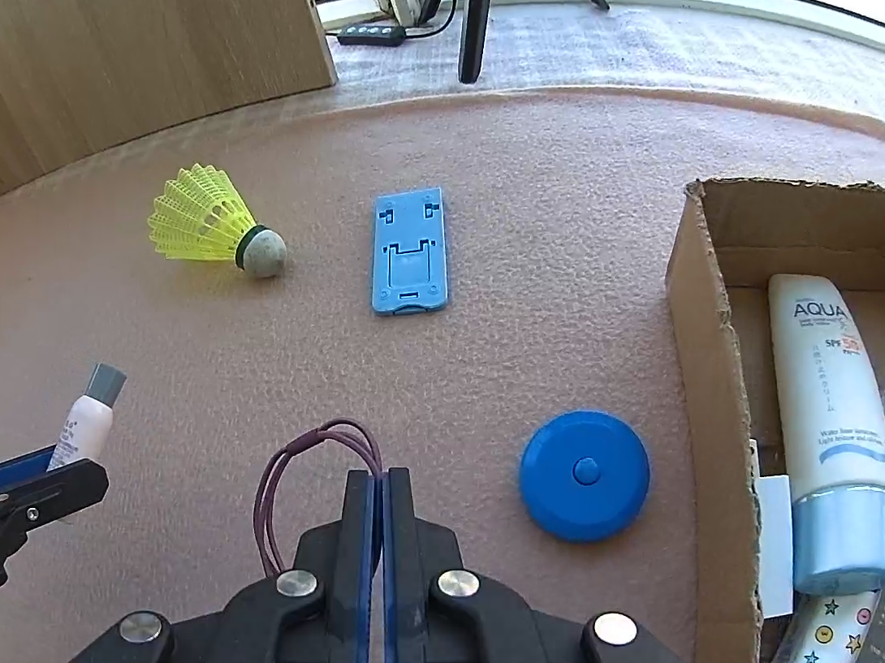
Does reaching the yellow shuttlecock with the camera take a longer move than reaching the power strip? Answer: No
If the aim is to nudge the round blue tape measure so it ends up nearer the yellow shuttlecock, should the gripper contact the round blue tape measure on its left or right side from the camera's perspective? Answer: Right
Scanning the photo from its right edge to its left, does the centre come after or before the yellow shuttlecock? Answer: Before
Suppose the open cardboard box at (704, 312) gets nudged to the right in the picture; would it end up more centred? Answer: No
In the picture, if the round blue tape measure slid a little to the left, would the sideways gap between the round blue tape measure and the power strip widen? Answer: No
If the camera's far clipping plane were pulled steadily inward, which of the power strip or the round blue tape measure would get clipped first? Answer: The power strip
